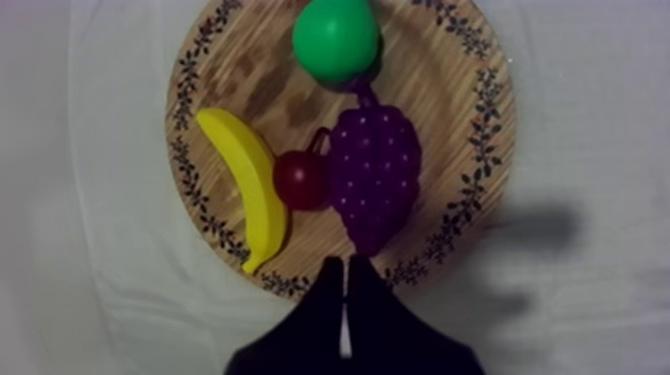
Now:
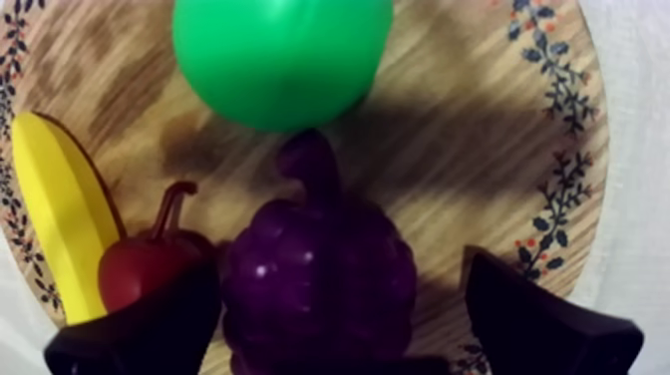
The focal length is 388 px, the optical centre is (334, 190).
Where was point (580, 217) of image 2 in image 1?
[501, 100]
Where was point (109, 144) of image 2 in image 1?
[257, 117]
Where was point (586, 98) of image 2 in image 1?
[484, 40]
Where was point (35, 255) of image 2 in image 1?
[202, 199]
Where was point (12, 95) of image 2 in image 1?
[189, 103]
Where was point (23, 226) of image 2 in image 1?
[195, 181]
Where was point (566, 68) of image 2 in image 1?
[469, 29]
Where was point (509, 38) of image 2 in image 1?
[438, 24]
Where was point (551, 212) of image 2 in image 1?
[484, 100]
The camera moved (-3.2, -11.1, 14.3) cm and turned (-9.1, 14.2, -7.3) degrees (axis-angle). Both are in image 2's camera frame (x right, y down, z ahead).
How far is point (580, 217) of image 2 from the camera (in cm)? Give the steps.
Match in image 1: (501, 100)
Lens distortion: too large to triangulate
Estimated depth ~ 13.5 cm
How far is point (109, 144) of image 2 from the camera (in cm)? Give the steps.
Match in image 1: (257, 117)
Lens distortion: too large to triangulate
Estimated depth ~ 16.2 cm
